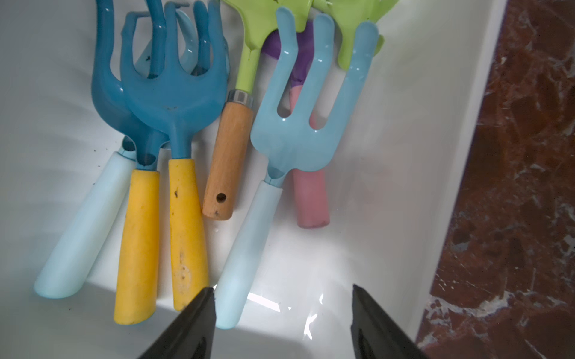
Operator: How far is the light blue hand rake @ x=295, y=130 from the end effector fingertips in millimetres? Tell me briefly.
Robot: It measures 100 mm.
